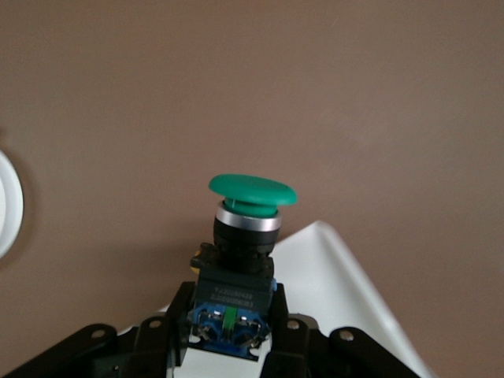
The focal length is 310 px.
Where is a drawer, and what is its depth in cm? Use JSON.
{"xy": [330, 276], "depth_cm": 31.6}
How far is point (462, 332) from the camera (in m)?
0.31
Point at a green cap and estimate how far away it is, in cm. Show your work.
Location: (253, 192)
Opposite edges: (212, 190), (294, 202)
Size in the image = √((294 − 212)² + (202 − 190)²) = 83 px
True size ≈ 3.7 cm
Distance from the camera = focal length × true size / size in the image = 310 × 3.7 / 83 = 13.8 cm
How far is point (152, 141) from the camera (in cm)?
33.3
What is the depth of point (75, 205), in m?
0.34
